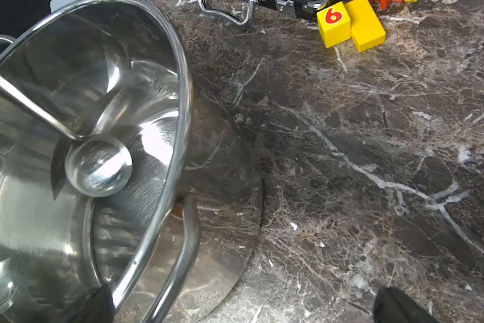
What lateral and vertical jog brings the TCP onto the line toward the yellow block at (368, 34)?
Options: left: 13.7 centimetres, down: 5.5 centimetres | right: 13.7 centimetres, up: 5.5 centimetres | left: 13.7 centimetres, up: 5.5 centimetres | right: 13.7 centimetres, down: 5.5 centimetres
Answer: right: 13.7 centimetres, up: 5.5 centimetres
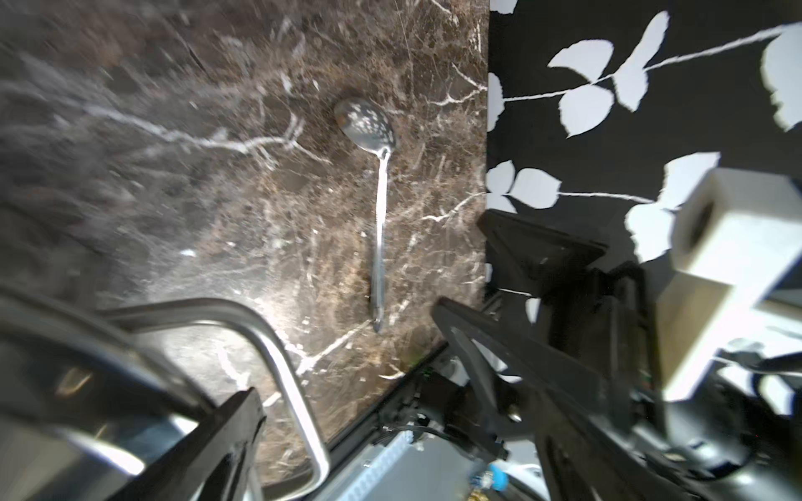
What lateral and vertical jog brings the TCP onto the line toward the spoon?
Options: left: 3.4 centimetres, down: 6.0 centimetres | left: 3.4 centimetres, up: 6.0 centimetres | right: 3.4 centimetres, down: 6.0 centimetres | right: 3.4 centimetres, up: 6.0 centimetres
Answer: left: 3.4 centimetres, up: 6.0 centimetres
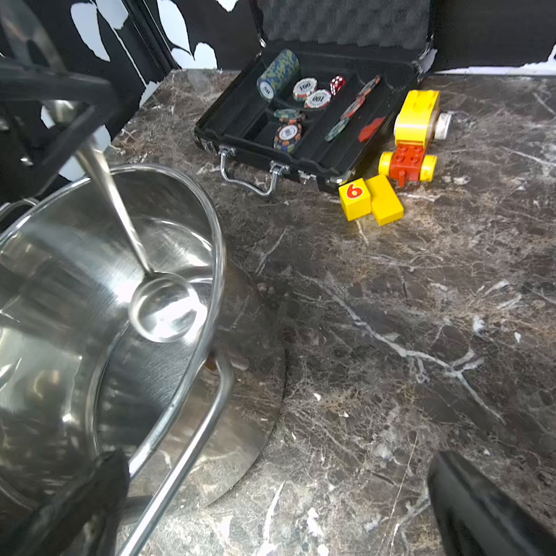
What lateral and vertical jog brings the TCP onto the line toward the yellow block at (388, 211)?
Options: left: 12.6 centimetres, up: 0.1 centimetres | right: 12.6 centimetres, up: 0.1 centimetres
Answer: right: 12.6 centimetres, up: 0.1 centimetres
